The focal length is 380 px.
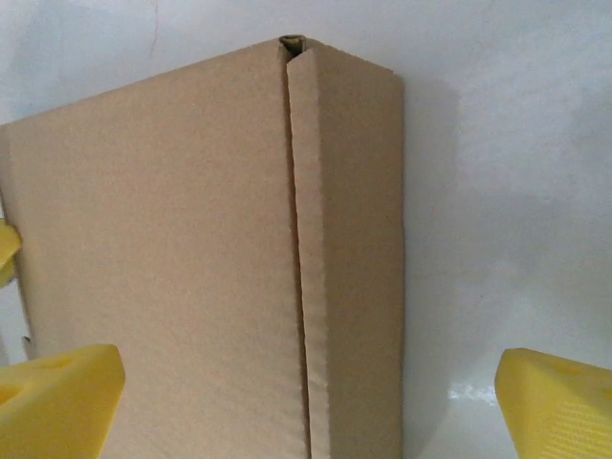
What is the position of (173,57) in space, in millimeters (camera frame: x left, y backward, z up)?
(68, -194, 89)

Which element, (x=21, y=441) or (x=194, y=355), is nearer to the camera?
(x=21, y=441)

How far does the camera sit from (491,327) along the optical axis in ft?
0.40

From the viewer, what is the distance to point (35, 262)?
24.1 centimetres

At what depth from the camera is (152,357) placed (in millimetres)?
161

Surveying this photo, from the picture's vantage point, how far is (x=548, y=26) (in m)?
0.10

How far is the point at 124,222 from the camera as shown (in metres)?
0.15

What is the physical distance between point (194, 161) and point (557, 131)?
0.10 metres

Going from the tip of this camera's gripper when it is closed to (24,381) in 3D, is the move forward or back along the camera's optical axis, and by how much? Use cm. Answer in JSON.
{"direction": "back", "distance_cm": 2.3}

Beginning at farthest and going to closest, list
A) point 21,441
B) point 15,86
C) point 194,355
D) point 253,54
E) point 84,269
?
1. point 15,86
2. point 84,269
3. point 194,355
4. point 253,54
5. point 21,441

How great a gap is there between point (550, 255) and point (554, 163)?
2.6cm

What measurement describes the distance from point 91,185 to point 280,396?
0.13m

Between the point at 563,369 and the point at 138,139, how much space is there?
0.469ft

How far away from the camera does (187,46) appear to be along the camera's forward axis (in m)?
0.19

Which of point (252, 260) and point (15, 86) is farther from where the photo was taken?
point (15, 86)

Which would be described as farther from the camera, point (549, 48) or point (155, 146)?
point (155, 146)

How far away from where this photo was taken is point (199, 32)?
7.03 inches

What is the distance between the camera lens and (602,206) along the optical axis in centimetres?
9.7

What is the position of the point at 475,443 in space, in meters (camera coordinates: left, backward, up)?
(-0.061, -0.132, -0.076)

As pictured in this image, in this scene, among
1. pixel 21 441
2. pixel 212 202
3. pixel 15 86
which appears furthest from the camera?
pixel 15 86

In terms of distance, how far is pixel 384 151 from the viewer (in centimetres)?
11.5

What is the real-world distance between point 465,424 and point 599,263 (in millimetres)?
72

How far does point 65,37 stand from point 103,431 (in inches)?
11.11

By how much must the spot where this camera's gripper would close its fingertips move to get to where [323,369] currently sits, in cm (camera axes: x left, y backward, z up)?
(-0.4, -0.8, -0.4)

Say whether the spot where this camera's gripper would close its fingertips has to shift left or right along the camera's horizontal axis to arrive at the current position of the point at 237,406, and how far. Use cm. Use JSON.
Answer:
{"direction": "left", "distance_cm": 2.4}

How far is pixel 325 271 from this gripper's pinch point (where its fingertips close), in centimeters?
2.3

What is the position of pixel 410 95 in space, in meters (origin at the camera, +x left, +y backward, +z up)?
(-0.035, -0.123, 0.044)
